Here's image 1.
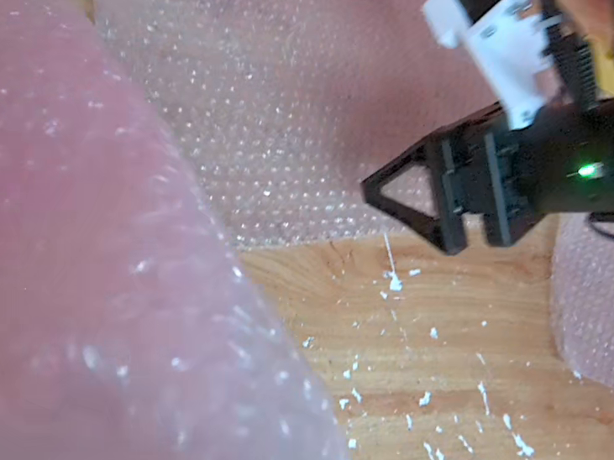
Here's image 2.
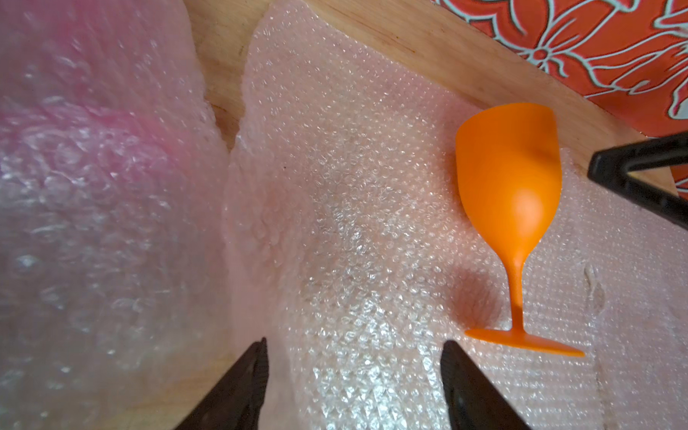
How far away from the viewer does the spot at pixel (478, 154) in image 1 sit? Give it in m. 0.300
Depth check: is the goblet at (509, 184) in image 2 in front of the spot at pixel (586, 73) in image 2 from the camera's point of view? yep
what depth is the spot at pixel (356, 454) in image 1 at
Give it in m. 0.348
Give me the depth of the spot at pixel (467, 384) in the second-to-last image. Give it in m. 0.404
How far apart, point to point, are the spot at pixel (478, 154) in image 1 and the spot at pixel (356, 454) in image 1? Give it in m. 0.183
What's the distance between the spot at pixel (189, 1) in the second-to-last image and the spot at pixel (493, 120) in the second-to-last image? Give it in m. 0.230
